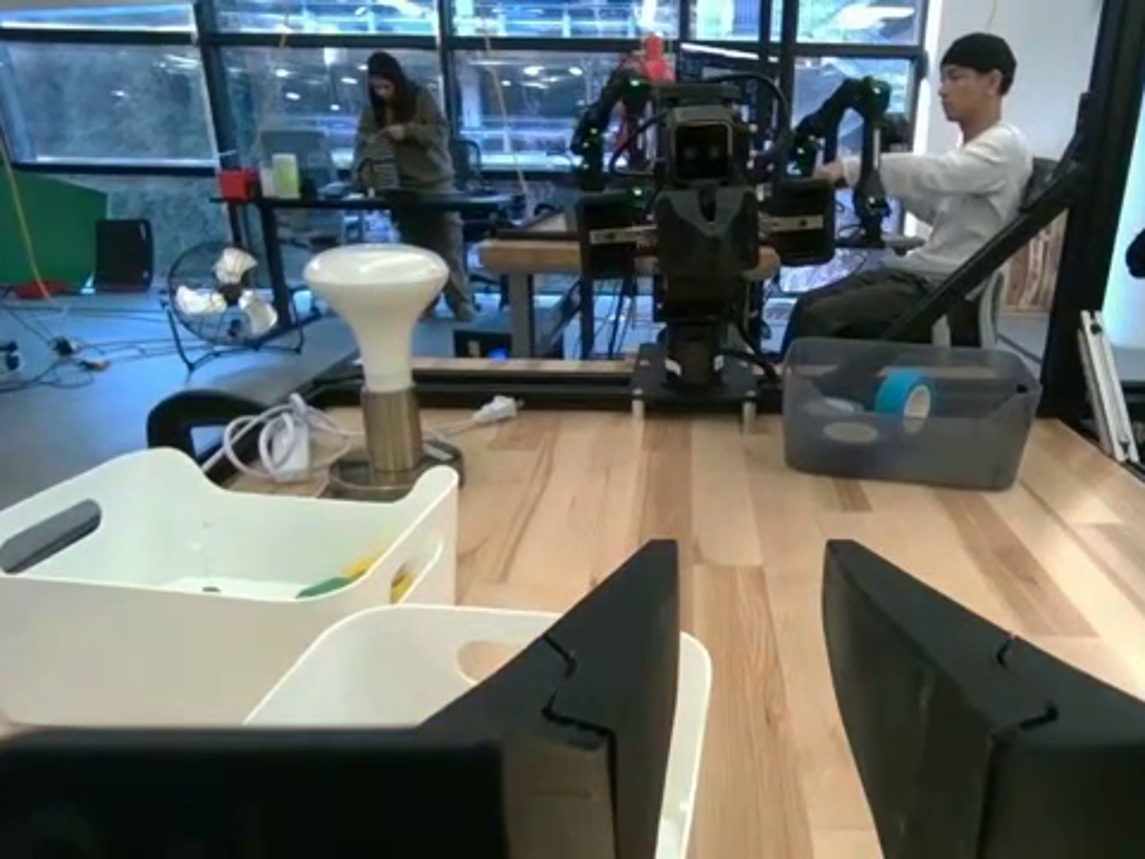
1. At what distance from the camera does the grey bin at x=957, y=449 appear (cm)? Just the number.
59.1
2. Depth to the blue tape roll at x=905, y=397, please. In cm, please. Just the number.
63.6
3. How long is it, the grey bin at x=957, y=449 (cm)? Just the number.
18.5
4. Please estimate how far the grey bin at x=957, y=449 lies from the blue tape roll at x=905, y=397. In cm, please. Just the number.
6.8
